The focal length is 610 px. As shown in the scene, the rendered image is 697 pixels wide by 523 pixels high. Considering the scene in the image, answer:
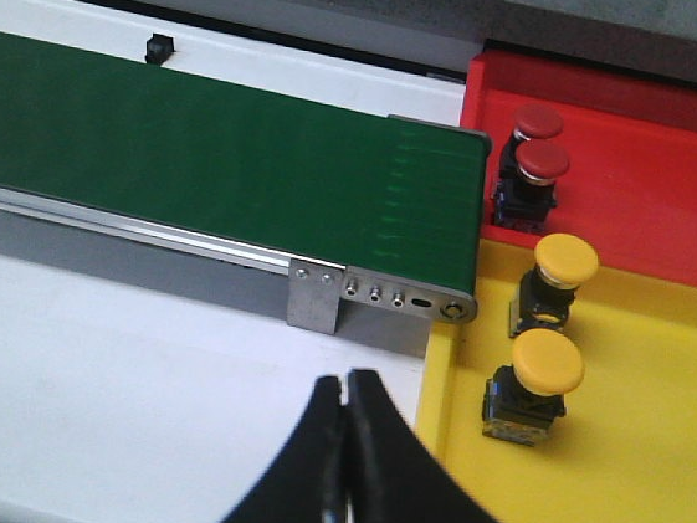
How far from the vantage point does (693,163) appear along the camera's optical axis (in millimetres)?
566

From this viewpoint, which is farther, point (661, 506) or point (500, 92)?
point (500, 92)

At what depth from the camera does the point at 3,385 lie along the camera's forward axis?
1.199 feet

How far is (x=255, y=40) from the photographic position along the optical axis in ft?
2.06

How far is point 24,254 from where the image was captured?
429mm

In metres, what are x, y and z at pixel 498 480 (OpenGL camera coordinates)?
(0.086, -0.126, -0.357)

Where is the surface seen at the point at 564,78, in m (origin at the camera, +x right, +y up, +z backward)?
(0.206, 0.174, -0.588)

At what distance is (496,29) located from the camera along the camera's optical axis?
55.8 centimetres

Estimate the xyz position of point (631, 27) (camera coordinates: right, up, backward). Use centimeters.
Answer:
(24.3, 20.0, -52.9)

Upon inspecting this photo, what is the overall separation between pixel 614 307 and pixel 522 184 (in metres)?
0.11

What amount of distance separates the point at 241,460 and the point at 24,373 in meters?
0.14

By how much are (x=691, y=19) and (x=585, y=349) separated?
0.34m

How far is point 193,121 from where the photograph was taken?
0.43 metres

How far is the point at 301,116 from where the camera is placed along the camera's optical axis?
0.44 m

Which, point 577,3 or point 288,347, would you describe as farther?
point 577,3

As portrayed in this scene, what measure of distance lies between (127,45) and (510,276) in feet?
1.41

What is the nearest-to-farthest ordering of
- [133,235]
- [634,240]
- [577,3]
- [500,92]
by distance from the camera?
[133,235] < [634,240] < [577,3] < [500,92]

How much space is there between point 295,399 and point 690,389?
0.26 m

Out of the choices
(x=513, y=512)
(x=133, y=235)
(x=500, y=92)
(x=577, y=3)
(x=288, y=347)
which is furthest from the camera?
(x=500, y=92)

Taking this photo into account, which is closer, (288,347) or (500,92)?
(288,347)

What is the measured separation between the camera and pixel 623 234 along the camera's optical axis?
495mm

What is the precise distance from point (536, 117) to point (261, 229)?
0.23 meters

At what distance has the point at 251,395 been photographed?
14.86 inches
